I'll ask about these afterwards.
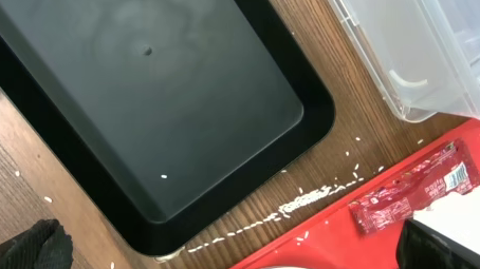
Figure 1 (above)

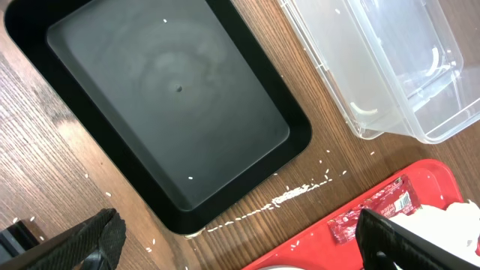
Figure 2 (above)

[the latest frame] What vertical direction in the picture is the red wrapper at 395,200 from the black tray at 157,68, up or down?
down

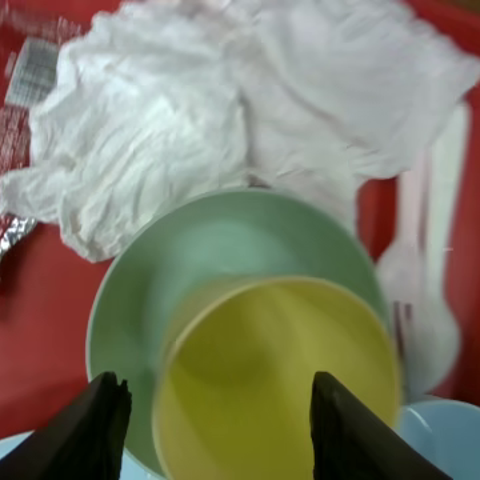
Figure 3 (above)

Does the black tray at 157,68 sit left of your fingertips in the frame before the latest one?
Yep.

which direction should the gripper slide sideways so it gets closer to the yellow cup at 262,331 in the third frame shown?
right

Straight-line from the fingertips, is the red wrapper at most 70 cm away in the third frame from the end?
Yep.

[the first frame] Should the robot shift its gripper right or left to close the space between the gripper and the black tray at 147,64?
left

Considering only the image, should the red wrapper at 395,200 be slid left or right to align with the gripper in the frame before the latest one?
left

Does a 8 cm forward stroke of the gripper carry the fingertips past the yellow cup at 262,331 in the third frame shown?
Nope.

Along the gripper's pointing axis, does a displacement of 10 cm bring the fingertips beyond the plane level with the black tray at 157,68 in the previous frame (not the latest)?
Nope.

